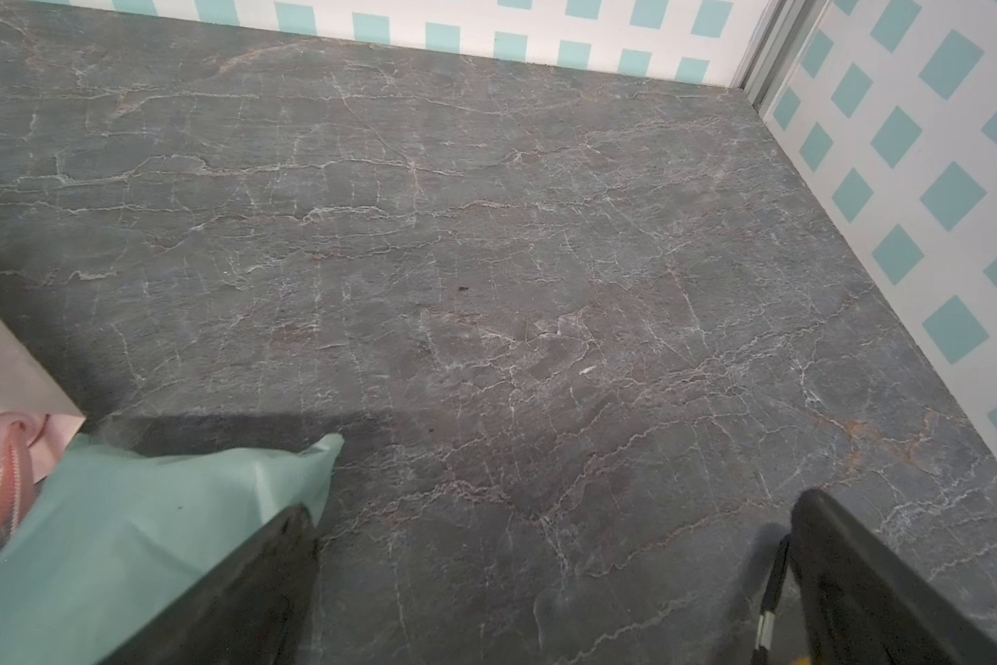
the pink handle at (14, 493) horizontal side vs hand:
Left
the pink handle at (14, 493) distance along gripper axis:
1.4 inches
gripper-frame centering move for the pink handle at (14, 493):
6.3 inches left and 1.2 inches down
